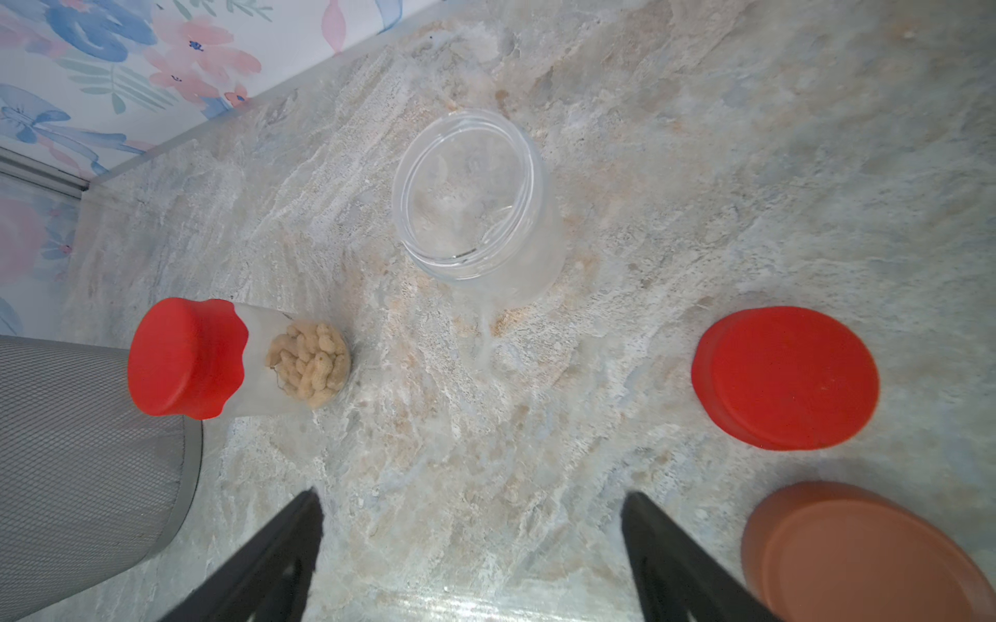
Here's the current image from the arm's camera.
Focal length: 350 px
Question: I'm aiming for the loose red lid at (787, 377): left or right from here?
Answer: right

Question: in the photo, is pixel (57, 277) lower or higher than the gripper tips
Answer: higher

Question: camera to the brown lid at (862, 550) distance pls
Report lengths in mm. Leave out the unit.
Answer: 157

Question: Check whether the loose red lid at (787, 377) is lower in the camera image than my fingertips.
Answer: no

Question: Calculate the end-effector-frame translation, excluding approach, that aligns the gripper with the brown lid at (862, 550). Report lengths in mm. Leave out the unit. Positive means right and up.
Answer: [173, -72]

